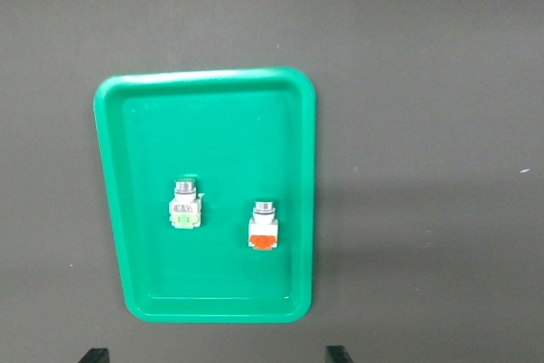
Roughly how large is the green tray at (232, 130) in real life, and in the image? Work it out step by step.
Physical span ≈ 33.0 cm
Opposite edges: (204, 71), (204, 321)
Span in pixels = 321 − 71 = 250 px
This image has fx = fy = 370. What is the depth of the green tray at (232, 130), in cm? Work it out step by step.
Depth = focal length × physical span ÷ span in pixels = 370 × 33.0 ÷ 250 = 48.8 cm
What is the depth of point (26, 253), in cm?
54.4
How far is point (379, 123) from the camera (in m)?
0.45
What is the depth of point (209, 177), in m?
0.49
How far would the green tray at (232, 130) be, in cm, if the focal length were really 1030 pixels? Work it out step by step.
Depth = focal length × physical span ÷ span in pixels = 1030 × 33.0 ÷ 250 = 136.0 cm
